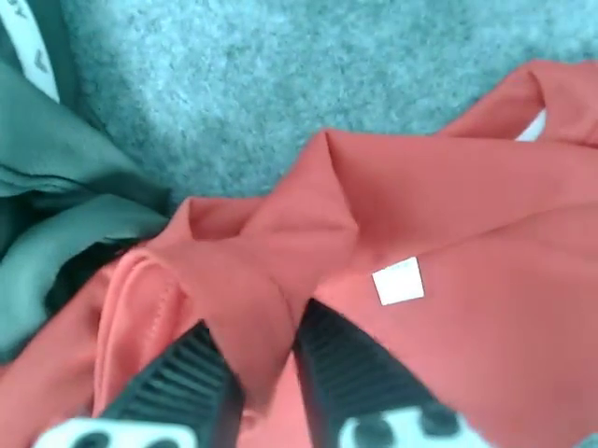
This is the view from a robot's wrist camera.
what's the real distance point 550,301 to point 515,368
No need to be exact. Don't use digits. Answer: One inch
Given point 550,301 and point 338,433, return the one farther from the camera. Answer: Point 550,301
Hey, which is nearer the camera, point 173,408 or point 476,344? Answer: Point 173,408
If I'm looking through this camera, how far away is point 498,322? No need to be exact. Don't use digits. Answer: Five inches
